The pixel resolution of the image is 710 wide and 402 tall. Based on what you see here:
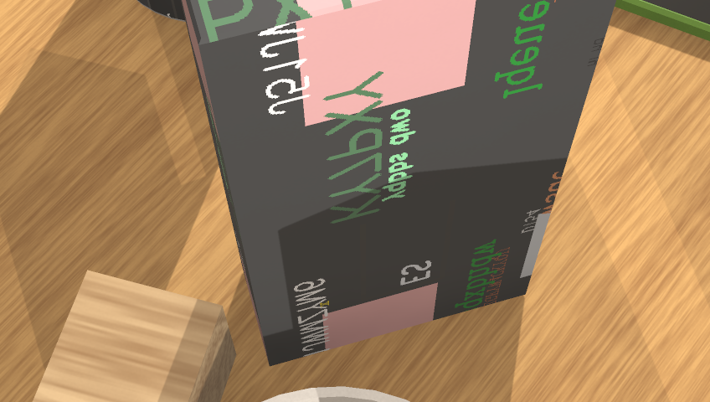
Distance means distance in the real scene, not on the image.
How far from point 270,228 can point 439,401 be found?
11.0 centimetres

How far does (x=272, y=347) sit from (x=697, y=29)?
19.7 cm

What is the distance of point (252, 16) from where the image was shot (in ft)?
0.73

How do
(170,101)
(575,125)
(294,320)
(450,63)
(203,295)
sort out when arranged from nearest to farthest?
(450,63)
(575,125)
(294,320)
(203,295)
(170,101)

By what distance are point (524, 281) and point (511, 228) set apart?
0.153 ft

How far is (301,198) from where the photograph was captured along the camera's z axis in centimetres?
28.7

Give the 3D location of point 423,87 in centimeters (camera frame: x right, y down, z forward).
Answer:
(1.5, -2.5, 25.8)

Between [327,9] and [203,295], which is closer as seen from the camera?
[327,9]

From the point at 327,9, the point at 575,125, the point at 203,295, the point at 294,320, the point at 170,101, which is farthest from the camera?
the point at 170,101

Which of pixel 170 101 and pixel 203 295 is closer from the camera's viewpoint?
pixel 203 295

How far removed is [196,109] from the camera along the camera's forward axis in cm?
42.7

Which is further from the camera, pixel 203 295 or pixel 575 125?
pixel 203 295

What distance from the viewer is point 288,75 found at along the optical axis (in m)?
0.24

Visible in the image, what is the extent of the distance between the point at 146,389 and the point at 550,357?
131mm

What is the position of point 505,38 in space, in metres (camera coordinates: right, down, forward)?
(0.032, -0.034, 0.250)

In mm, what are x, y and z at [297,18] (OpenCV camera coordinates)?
(-11, -34, 223)

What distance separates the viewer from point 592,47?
0.866 feet

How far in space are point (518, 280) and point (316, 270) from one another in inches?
3.25

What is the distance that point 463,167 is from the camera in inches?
11.70

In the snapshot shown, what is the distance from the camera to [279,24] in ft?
0.73

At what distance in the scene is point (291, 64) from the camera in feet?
0.77

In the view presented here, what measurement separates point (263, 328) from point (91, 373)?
0.168ft

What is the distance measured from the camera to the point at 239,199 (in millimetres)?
278
